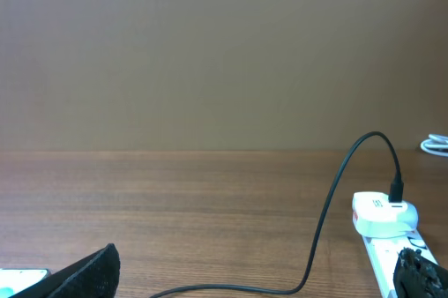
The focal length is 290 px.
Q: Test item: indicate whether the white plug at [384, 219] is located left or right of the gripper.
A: right
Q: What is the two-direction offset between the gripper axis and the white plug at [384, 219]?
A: right 14.1 cm, down 12.4 cm
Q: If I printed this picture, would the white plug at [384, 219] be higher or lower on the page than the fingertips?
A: higher
